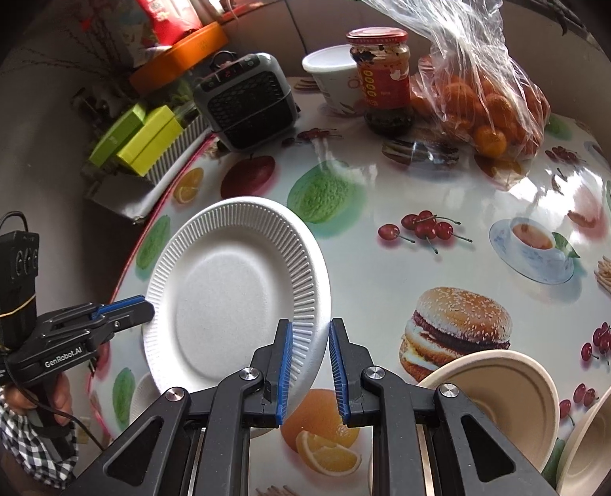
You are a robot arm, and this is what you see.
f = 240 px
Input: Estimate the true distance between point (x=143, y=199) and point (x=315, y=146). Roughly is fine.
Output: About 0.37 m
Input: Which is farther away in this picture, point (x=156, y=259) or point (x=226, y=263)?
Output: Point (x=156, y=259)
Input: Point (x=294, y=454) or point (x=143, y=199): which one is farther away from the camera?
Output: Point (x=143, y=199)
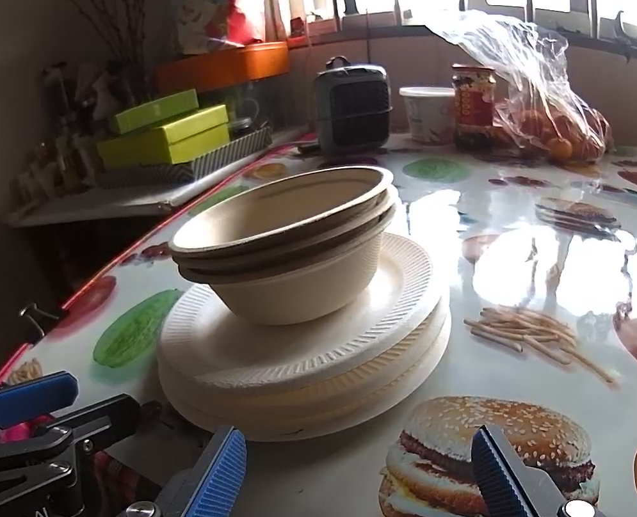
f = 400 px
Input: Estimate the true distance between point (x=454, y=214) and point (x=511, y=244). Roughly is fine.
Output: About 0.07 m
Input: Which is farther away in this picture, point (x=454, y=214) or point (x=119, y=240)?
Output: Point (x=119, y=240)
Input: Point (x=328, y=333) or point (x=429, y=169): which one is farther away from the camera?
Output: Point (x=429, y=169)
